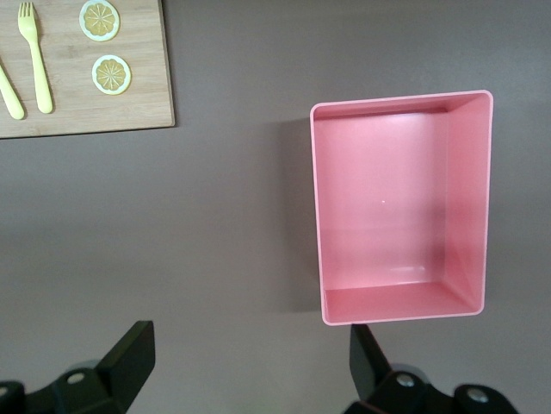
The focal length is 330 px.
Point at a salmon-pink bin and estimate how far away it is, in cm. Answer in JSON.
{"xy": [402, 163], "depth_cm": 54.6}
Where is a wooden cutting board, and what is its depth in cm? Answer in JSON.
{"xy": [83, 109], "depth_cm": 52.8}
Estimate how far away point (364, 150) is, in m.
0.542
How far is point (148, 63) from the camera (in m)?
0.513
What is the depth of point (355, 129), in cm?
53.5
